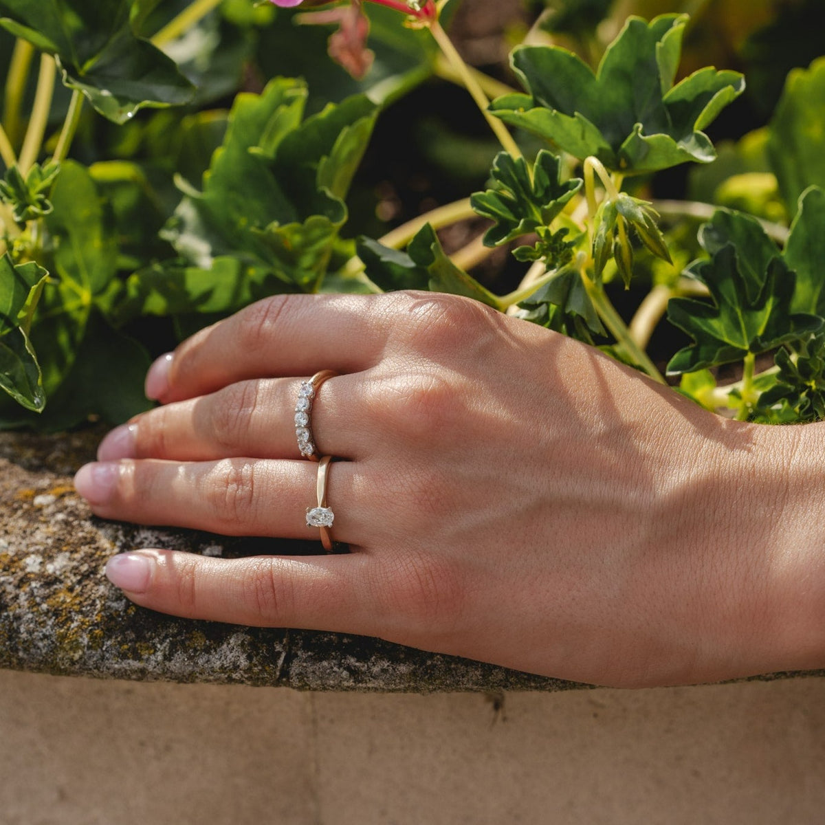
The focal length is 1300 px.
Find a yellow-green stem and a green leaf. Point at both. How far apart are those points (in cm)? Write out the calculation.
Yellow-green stem: at (473, 87), depth ≈ 32.1 cm
Green leaf: at (622, 99), depth ≈ 30.8 cm
Gap in the image plane ≈ 3.5 cm
Depth gap = 32.1 - 30.8 = 1.3 cm
Total distance = √(gap in the image plane² + depth gap²) = √(3.5² + 1.3²) = 3.7 cm
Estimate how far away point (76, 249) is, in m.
0.34
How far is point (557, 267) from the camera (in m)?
0.29
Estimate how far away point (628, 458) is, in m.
0.29
